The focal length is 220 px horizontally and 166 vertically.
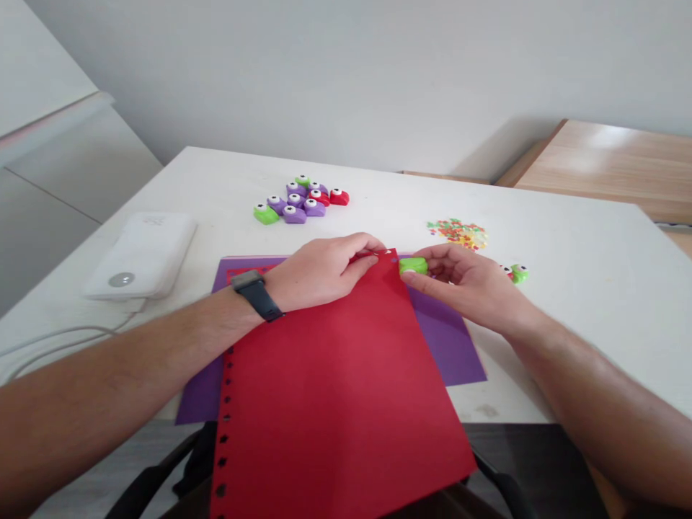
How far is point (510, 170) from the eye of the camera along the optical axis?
32.38 inches

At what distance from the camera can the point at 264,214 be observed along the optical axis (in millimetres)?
333

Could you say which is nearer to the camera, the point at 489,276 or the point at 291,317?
the point at 489,276

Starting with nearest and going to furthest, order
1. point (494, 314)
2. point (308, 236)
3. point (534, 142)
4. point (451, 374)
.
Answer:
point (494, 314) < point (451, 374) < point (308, 236) < point (534, 142)

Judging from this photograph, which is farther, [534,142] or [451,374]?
[534,142]

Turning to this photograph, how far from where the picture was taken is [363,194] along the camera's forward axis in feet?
1.322

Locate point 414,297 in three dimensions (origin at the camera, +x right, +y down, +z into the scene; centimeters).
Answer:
(9.4, 6.8, 29.8)

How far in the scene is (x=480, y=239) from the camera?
1.180ft

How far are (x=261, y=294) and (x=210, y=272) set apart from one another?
139 millimetres

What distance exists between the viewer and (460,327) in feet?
0.884

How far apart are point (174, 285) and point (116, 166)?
0.568 metres

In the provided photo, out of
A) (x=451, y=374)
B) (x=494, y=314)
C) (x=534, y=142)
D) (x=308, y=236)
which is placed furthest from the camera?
(x=534, y=142)

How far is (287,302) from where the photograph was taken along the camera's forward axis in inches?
8.08

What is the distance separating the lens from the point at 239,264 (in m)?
0.307

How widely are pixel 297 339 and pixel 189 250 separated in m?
0.209

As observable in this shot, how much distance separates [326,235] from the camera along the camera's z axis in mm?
344

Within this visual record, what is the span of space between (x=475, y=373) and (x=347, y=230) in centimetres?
28.8

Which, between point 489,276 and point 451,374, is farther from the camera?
point 451,374

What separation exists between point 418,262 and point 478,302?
0.082 meters

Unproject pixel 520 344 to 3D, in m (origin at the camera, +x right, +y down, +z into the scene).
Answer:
(0.162, 0.104, 0.196)

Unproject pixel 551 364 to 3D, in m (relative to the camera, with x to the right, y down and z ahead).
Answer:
(0.182, 0.123, 0.185)

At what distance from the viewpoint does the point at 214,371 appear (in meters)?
0.231

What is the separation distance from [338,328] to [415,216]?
10.60 inches
